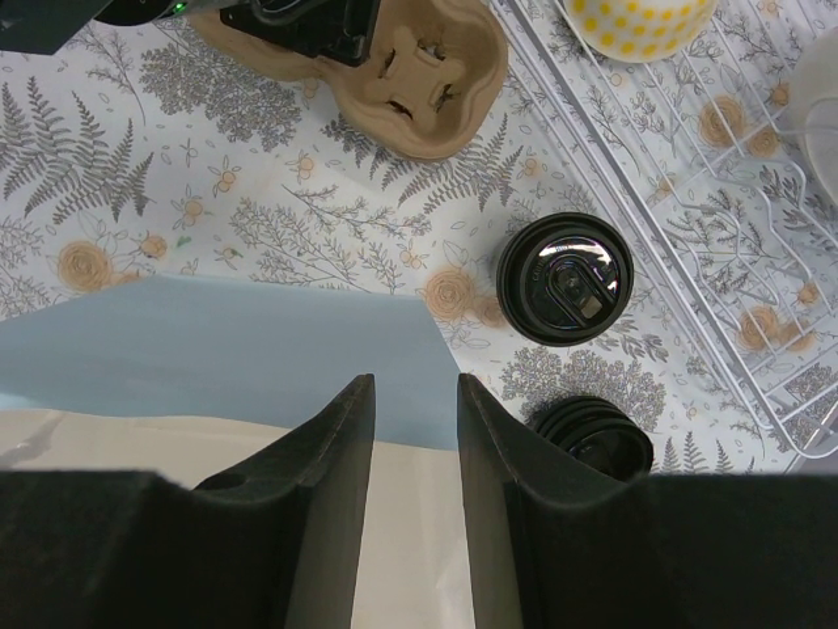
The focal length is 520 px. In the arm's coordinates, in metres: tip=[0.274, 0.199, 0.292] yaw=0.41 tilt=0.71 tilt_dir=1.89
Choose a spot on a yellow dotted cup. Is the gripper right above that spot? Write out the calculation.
Yellow dotted cup: at (638, 20)
Going straight down, the gripper lands at: (394, 288)
Offset right in the image ≈ 0.167 m
Offset up in the image ≈ 0.189 m
Image right, in the arm's axes = (cos(yaw), sin(yaw)) = (cos(0.41), sin(0.41)) = (0.917, 0.399)
Image up, in the arm's axes = (-sin(yaw), cos(yaw)) = (-0.399, 0.917)
Move = offset right × image right + offset up × image up = 0.167 × (0.917, 0.399) + 0.189 × (-0.399, 0.917) = (0.078, 0.240) m
Goal = tip + move = (0.274, 0.199) + (0.078, 0.240) = (0.352, 0.439) m
Length of the move = √(0.078² + 0.240²) = 0.252 m
Lined up (within 0.02 m)? 0.252 ≥ 0.02, so no
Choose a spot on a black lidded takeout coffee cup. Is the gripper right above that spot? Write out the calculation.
Black lidded takeout coffee cup: at (564, 278)
Going straight down, the gripper lands at: (394, 288)
Offset right in the image ≈ 0.107 m
Offset up in the image ≈ 0.017 m
Image right, in the arm's axes = (cos(yaw), sin(yaw)) = (cos(0.41), sin(0.41)) = (0.917, 0.399)
Image up, in the arm's axes = (-sin(yaw), cos(yaw)) = (-0.399, 0.917)
Move = offset right × image right + offset up × image up = 0.107 × (0.917, 0.399) + 0.017 × (-0.399, 0.917) = (0.091, 0.058) m
Goal = tip + move = (0.274, 0.199) + (0.091, 0.058) = (0.365, 0.257) m
Length of the move = √(0.091² + 0.058²) = 0.108 m
Lined up (within 0.02 m)? 0.108 ≥ 0.02, so no
